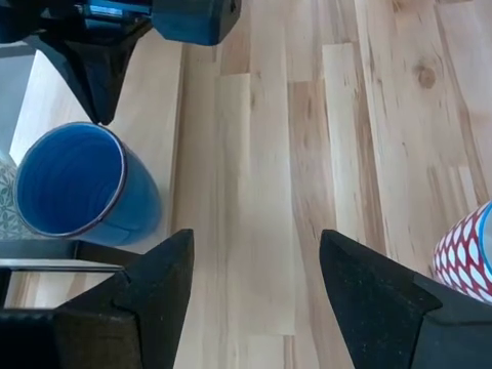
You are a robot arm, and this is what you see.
Once the image is turned upside down by a half-turn rotation, is the blue mug near (x=87, y=194) on the right or left of the red-patterned white mug near (x=488, y=267)? right
Would a line sliding down from the top of the photo reach the blue mug near (x=87, y=194) before the red-patterned white mug near (x=488, y=267)? yes
Would pushing the blue mug near (x=87, y=194) to the right, as seen from the camera, move it toward the red-patterned white mug near (x=488, y=267)? yes
